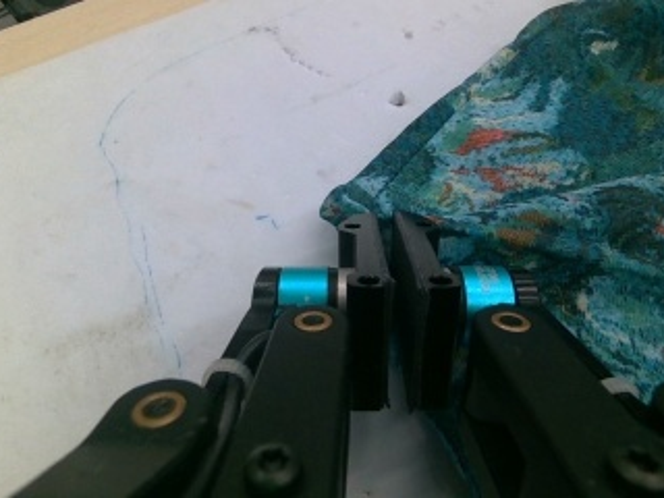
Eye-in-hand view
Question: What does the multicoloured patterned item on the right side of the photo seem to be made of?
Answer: It seems to be made of woven cloth.

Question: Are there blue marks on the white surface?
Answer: Yes, there are thin blue marks on the white surface.

Question: What's the camera's distance to the spot seen at column 631, row 156, in centimeters? Answer in JSON.
Answer: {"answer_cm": 11.4}

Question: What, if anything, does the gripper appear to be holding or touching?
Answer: The gripper appears to be touching a piece of patterned fabric near its corner.

